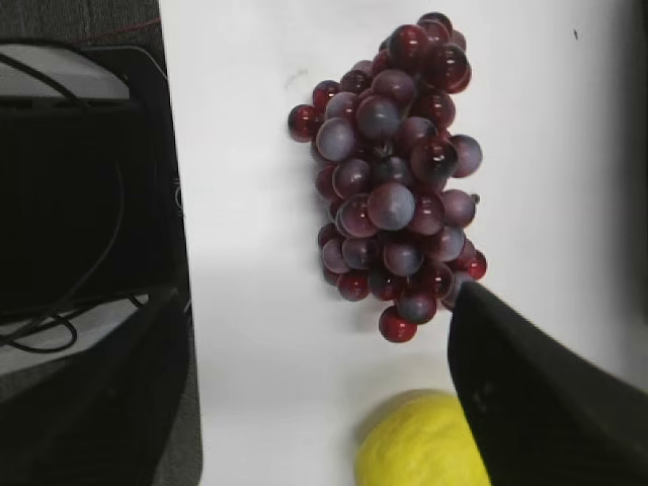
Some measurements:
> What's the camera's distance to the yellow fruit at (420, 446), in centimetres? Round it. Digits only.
24
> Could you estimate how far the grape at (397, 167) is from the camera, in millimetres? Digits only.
203
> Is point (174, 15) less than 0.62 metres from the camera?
Yes.
